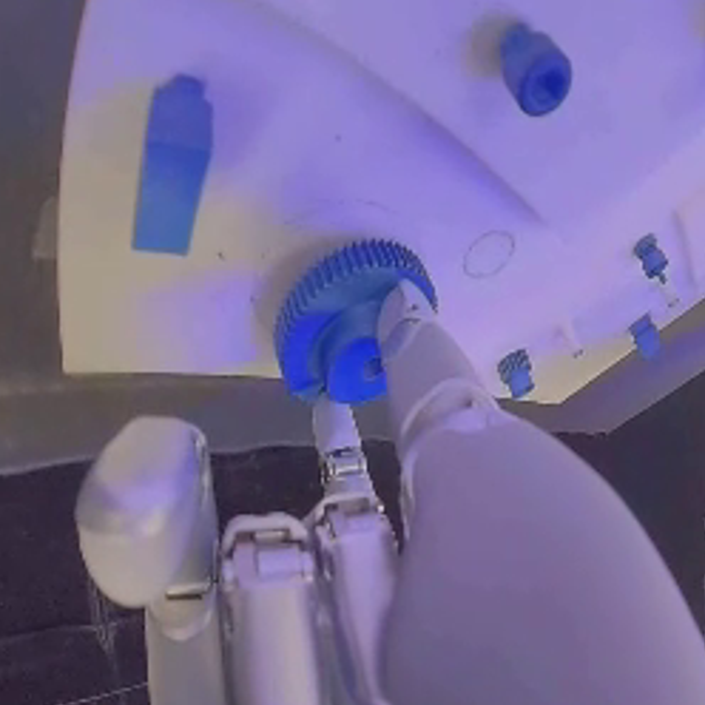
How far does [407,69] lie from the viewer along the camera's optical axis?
79 mm

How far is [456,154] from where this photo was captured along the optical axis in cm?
11.2

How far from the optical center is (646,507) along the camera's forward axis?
71.1 cm

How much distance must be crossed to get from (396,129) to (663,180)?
12.7cm

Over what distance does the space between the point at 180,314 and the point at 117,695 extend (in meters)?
0.599

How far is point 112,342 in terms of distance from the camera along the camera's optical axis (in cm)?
12.5

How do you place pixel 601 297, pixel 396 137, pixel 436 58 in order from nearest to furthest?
pixel 436 58, pixel 396 137, pixel 601 297

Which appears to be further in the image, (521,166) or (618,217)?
(618,217)

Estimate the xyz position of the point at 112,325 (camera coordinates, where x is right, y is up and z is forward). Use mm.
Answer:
(-81, 11, 120)

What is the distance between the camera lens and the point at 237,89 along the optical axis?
0.084 meters

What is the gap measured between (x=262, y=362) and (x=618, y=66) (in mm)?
151

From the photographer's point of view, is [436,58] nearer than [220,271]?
Yes

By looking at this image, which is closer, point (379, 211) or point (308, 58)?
point (308, 58)

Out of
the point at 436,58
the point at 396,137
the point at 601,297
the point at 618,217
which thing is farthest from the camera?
the point at 601,297

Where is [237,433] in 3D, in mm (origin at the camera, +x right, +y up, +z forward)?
(-64, -33, 208)

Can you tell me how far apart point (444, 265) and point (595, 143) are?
68 mm

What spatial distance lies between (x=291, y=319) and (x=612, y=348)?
28.1cm

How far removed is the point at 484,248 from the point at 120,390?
0.154 meters

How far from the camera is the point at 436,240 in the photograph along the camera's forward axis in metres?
0.141

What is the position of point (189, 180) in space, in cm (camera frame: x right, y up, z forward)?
(-3.1, 2.7, 7.1)

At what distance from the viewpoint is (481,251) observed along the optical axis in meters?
0.151

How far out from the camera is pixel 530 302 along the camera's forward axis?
0.625 ft

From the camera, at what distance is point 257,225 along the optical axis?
0.376 feet
